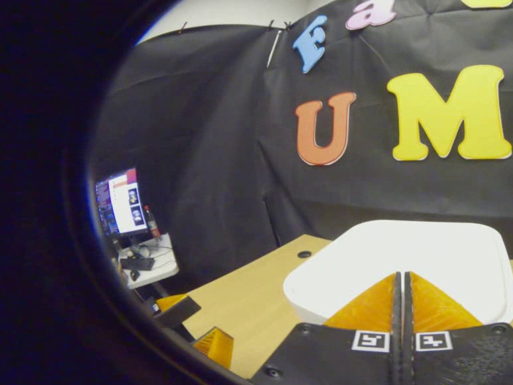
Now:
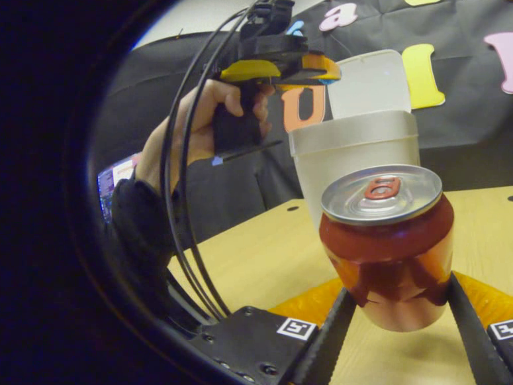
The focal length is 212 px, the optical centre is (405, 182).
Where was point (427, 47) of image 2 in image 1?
[495, 70]
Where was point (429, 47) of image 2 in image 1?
[497, 71]
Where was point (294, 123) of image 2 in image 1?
[309, 149]
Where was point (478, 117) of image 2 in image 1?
out of view
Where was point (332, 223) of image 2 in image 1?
moved
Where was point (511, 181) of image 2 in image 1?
out of view
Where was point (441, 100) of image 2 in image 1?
[507, 152]
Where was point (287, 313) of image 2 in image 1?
on the gripper
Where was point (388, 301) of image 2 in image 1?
out of view
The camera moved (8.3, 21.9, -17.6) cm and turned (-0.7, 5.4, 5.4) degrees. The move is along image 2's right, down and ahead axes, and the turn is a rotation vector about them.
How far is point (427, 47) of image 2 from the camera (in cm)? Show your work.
In image 1: (495, 70)
Lens distortion: too large to triangulate
Estimated depth ~ 66.7 cm
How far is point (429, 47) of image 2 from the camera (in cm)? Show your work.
In image 1: (497, 71)
Lens distortion: too large to triangulate
Estimated depth ~ 66.5 cm
